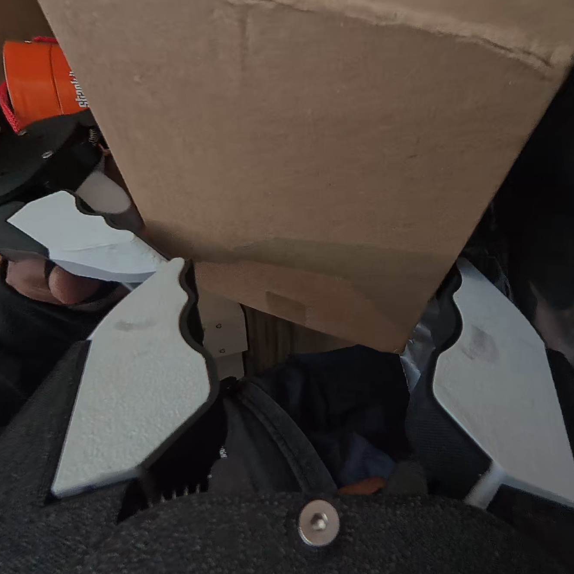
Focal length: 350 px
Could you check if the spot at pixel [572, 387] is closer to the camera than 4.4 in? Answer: yes
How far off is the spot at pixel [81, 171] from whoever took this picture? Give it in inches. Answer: 8.2 in
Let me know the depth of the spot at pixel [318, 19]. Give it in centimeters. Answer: 6.8 cm
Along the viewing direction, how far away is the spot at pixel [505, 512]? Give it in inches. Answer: 2.1 in
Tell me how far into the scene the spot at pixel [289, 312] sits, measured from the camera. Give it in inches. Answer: 6.3 in
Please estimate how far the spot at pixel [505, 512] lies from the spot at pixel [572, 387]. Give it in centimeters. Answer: 3.5 cm
